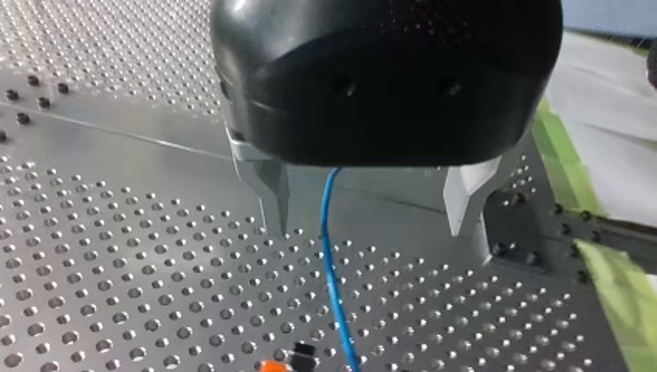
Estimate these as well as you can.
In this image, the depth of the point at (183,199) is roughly 37.8 cm.
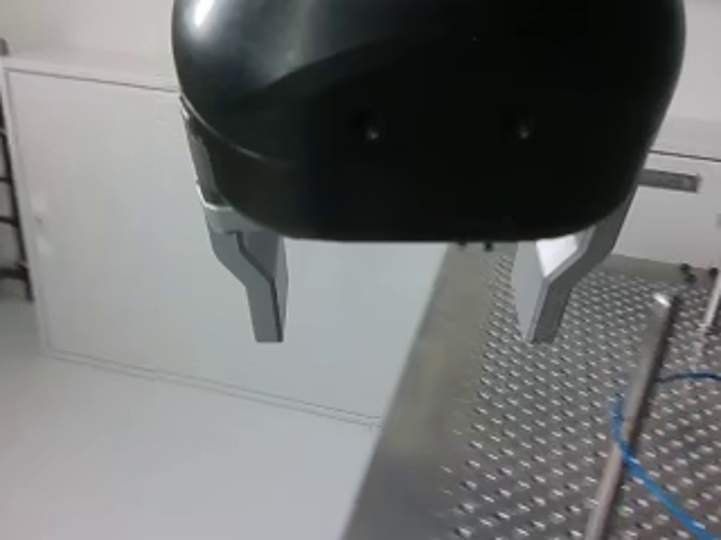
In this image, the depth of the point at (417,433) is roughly 45.6 cm.
